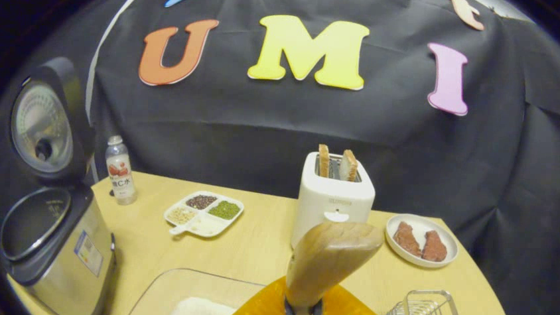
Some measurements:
farther object (the wooden spoon at (330,256) | the light wooden table at (243,249)) - The light wooden table.
the surface at (398,95) range from camera - 0.57 metres.
Euclidean the light wooden table at (243,249)–the surface at (229,268) - 0.06 metres.
farther target (the surface at (387,227), the surface at (336,87)) - The surface at (336,87).
the surface at (365,252) z-depth - 0.07 metres.
